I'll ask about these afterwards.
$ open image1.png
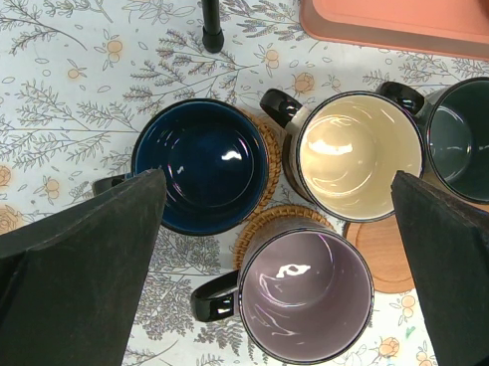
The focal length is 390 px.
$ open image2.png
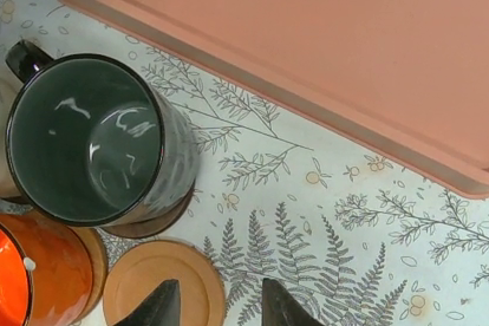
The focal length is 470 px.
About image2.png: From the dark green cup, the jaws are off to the right as seen in the photo.
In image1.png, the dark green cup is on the right.
